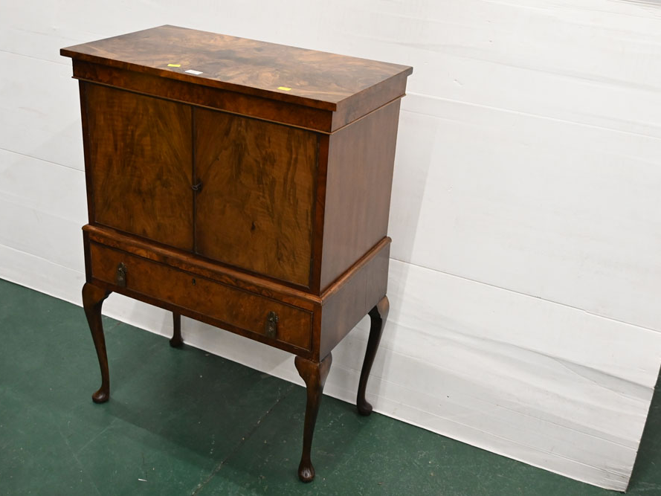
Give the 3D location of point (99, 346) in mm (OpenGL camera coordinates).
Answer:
(-809, -346, -2634)

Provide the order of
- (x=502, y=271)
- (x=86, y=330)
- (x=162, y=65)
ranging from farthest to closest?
(x=86, y=330), (x=502, y=271), (x=162, y=65)

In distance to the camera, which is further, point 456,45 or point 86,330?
point 86,330

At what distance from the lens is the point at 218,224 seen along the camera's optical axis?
7.00 feet

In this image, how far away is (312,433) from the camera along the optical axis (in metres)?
2.32

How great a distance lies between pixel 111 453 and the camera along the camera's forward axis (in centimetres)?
249

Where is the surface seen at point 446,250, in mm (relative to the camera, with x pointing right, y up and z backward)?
(385, -10, -2514)

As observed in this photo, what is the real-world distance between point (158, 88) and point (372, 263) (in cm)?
83

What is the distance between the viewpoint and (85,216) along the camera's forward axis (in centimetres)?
318

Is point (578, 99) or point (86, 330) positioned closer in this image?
point (578, 99)

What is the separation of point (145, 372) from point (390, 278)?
1039 mm

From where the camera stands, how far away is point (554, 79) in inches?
87.4

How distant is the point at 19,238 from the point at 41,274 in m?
0.19

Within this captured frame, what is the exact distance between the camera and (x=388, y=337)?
2697mm

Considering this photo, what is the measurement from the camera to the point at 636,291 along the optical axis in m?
2.31

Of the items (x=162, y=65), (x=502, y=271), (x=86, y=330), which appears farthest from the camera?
(x=86, y=330)

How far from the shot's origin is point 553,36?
219cm

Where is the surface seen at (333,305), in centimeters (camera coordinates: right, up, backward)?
(1, -16, -214)

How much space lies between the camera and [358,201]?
2148 mm

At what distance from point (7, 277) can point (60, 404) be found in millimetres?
1011

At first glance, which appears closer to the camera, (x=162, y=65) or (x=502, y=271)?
(x=162, y=65)

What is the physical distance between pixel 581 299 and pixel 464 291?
14.6 inches

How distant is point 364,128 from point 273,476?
1.17 metres
